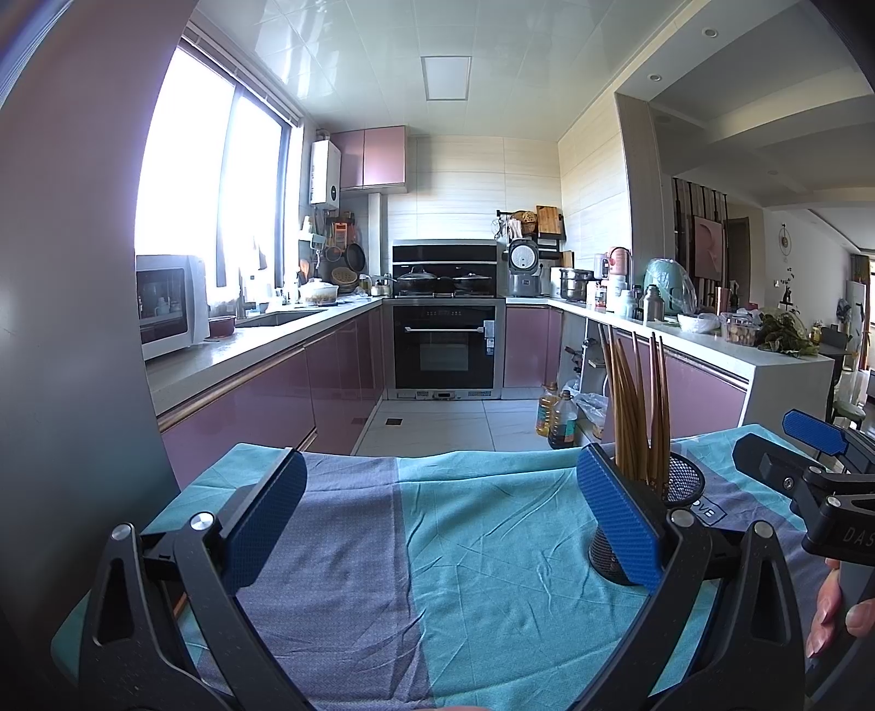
need width of the oven near (448,344)
Roughly is fine. 83 cm.
Which is the closer of the two, the oven near (448,344) or the microwave? The microwave.
